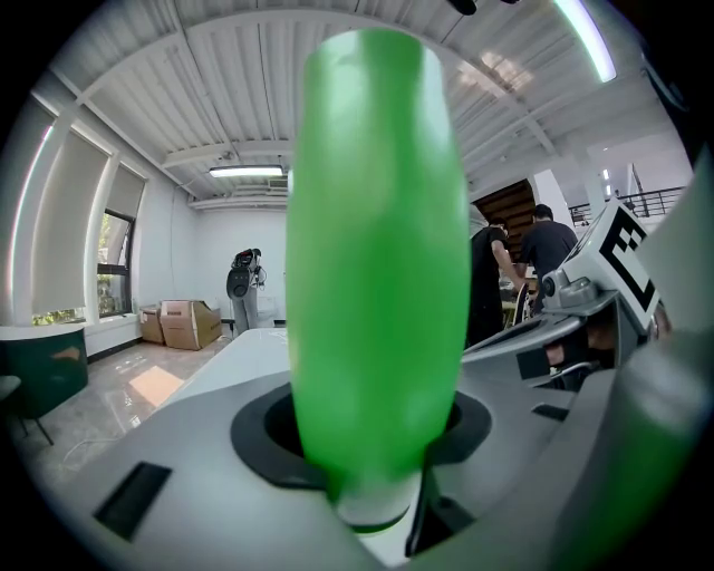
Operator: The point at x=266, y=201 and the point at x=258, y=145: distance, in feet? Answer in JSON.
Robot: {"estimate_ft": 3.9}
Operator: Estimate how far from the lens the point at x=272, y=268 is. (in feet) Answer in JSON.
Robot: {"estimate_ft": 10.3}
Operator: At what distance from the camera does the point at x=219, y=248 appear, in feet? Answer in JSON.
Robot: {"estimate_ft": 9.3}
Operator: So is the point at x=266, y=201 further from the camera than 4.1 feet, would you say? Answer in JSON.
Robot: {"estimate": true}
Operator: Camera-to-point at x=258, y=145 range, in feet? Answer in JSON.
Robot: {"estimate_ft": 5.4}
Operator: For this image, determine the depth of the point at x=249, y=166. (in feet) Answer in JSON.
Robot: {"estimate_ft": 5.9}
